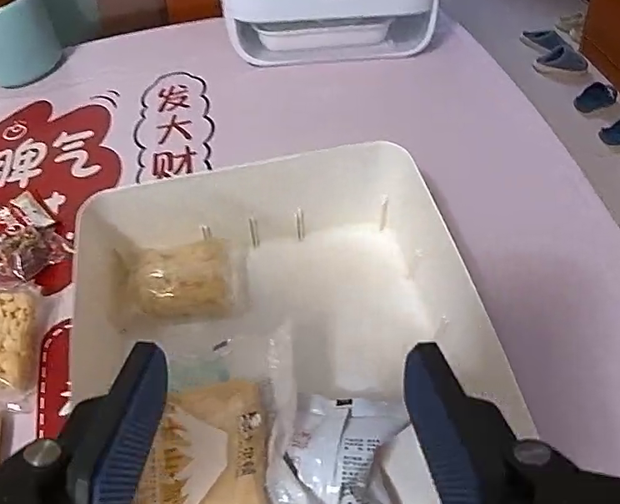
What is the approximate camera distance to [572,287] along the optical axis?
0.390 metres

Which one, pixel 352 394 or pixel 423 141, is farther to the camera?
pixel 423 141

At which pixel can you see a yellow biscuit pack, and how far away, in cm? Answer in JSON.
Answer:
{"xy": [204, 479], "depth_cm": 25.8}

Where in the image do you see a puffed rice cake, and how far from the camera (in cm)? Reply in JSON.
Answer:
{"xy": [179, 283], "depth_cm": 36.7}

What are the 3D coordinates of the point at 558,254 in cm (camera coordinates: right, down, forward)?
(21.9, 0.4, 41.1)

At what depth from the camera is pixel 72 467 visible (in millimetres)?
74

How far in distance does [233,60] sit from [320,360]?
409 mm

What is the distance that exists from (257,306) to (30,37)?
484 millimetres

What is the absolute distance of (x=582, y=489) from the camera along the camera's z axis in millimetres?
69

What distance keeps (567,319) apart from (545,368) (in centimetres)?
5.1

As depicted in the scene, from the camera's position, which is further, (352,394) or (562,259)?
(562,259)

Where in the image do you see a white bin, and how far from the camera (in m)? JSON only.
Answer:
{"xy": [392, 178], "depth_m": 0.381}

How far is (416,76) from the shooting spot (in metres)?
0.570

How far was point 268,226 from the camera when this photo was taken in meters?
0.402

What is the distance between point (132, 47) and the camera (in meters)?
0.630

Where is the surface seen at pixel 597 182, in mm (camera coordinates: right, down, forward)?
(943, -212, 1464)

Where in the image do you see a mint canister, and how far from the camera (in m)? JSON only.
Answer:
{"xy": [17, 32], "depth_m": 0.532}

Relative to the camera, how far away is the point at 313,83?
0.564m

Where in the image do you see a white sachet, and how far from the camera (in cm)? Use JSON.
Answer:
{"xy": [354, 466], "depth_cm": 26.3}

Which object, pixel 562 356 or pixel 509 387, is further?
pixel 562 356

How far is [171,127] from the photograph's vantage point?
0.521 metres

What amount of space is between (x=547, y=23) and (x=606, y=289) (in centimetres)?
224.2
